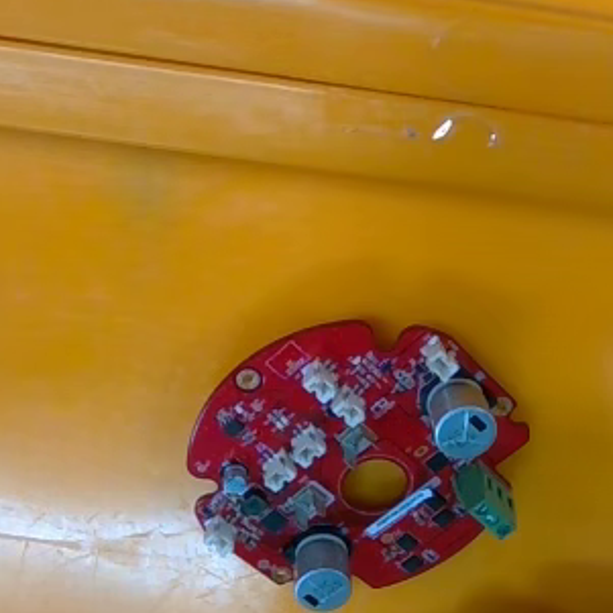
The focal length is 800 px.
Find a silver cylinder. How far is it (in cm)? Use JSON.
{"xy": [322, 569], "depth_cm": 21.9}
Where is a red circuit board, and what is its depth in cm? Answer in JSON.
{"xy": [263, 406], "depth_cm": 21.4}
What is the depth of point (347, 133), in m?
0.142
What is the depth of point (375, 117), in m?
0.141
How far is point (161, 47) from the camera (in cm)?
13.9
